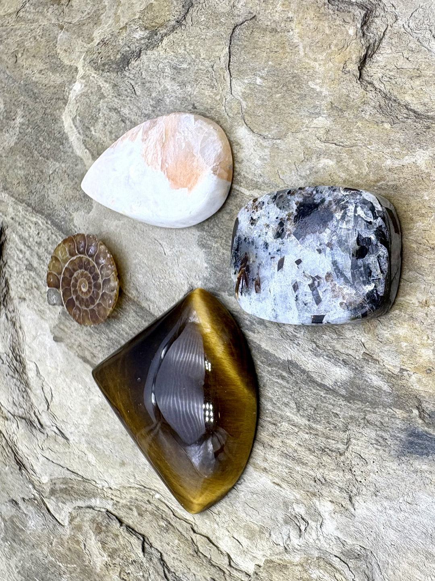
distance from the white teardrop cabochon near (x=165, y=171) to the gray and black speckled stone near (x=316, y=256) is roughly 3.8 cm
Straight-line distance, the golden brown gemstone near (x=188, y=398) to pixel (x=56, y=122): 7.2 cm.
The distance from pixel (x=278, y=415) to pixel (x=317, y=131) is 5.5 cm.
